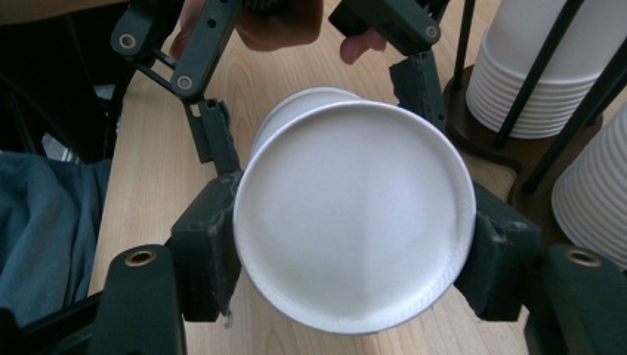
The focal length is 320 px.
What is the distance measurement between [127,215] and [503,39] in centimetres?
29.2

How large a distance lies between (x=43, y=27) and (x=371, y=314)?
41.7 centimetres

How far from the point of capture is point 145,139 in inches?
11.86

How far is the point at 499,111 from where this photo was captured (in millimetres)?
215

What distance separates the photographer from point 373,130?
73 millimetres

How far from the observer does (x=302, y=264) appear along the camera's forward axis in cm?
7.7

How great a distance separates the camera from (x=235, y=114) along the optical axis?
0.985ft

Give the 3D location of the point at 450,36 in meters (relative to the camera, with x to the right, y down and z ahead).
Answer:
(0.137, -0.140, 0.315)

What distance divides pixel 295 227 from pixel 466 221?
0.041 metres

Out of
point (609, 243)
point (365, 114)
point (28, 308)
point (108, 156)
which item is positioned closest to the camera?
point (365, 114)

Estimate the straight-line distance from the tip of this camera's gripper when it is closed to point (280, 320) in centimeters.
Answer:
11.6

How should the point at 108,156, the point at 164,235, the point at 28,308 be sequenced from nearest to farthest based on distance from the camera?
the point at 28,308, the point at 164,235, the point at 108,156

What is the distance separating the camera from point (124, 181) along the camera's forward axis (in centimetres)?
27.6

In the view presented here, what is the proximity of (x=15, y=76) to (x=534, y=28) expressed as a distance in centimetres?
48.0

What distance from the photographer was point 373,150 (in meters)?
0.074

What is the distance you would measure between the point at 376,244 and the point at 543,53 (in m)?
0.152

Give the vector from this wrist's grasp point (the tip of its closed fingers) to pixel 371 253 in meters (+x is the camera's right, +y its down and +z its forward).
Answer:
(0.005, 0.010, -0.036)

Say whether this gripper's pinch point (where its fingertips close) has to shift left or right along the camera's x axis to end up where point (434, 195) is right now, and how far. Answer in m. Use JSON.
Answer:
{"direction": "right", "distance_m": 0.020}

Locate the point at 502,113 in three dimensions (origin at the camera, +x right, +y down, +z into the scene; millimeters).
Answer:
(127, -44, 214)

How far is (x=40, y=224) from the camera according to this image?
0.723 ft

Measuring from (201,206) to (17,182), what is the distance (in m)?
0.318

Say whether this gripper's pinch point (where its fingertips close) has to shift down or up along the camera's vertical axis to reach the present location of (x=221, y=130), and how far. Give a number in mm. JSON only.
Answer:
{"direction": "up", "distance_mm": 27}

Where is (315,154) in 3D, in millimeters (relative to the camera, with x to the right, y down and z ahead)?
(1, -5, 74)

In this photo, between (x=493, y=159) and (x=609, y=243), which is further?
(x=493, y=159)

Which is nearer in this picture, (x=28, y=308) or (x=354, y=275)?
(x=354, y=275)

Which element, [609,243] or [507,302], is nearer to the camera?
[507,302]

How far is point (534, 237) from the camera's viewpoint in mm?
69
